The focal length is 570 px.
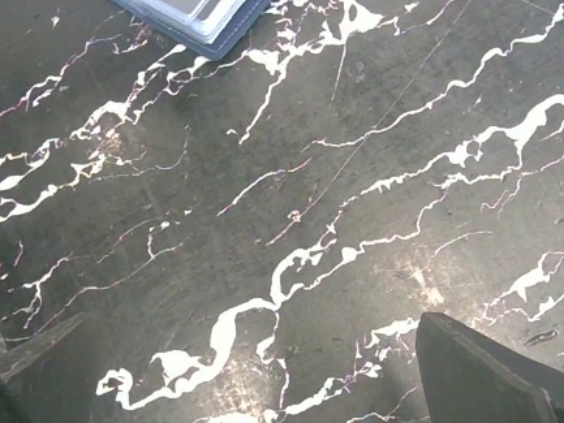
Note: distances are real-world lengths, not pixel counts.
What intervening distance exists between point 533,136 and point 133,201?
19.6 centimetres

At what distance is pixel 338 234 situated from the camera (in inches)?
10.55

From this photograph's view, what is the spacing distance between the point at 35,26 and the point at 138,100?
3.41 inches

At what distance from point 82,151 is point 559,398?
0.273m

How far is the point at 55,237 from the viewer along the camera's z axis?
0.964ft

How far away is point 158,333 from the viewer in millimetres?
270

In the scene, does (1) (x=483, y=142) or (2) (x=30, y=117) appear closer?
(1) (x=483, y=142)

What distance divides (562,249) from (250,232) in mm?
141

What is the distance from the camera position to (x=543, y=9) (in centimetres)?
28.1

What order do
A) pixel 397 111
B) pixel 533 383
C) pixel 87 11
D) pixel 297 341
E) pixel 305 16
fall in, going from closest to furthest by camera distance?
pixel 533 383 < pixel 297 341 < pixel 397 111 < pixel 305 16 < pixel 87 11

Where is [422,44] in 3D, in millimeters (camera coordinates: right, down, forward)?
(69, -82, 287)

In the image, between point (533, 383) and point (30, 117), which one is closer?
point (533, 383)

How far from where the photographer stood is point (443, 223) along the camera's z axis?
0.856ft

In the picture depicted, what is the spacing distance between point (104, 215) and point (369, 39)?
0.162 meters

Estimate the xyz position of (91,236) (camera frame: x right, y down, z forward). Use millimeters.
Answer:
(-99, 13, 290)

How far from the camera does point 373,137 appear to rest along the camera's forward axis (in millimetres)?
278

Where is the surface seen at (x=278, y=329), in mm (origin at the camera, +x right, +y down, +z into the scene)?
(-2, 55, 260)

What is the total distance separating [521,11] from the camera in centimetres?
28.3

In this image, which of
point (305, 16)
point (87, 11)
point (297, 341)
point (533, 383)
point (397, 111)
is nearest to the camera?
point (533, 383)

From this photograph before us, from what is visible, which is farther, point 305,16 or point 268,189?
point 305,16

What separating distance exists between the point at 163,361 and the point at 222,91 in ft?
0.462

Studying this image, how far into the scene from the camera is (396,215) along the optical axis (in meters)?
0.266

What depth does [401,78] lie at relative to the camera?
28.4cm
